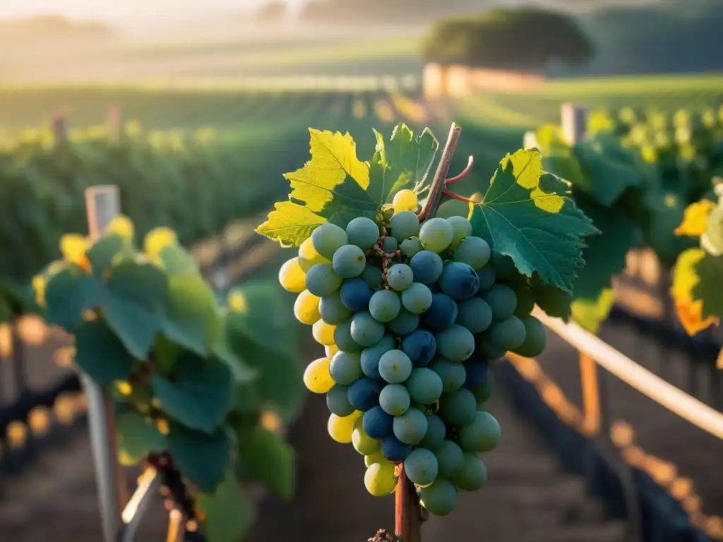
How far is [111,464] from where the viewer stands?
2.04m

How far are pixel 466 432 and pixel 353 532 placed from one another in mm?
3399

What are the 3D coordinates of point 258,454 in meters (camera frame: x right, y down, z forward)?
(-0.38, 0.67, 2.84)

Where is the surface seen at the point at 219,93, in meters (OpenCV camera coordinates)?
(-6.99, -8.72, 37.97)

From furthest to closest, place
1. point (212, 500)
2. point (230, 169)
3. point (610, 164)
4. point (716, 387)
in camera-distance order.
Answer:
point (230, 169) > point (716, 387) > point (212, 500) > point (610, 164)

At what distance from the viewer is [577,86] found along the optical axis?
20.8 metres

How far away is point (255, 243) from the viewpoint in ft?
57.3

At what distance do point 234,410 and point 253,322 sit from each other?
0.39m

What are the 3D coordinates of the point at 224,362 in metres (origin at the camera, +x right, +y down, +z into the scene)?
(-0.39, 0.26, 2.22)

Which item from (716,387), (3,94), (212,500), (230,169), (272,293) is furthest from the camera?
(3,94)

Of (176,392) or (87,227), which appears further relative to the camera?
(87,227)

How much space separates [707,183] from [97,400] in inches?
145

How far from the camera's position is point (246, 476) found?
2.95m

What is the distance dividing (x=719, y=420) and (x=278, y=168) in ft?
59.4

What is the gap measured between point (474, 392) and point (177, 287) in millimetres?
1404

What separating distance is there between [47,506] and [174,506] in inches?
119

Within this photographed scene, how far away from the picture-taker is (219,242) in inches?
494

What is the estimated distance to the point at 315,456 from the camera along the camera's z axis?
5.26m

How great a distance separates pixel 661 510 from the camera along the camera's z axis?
3215 mm

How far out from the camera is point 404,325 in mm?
899

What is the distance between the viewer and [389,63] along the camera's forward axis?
45.8m

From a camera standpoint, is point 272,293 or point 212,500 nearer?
point 212,500

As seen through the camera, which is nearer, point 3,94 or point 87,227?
point 87,227
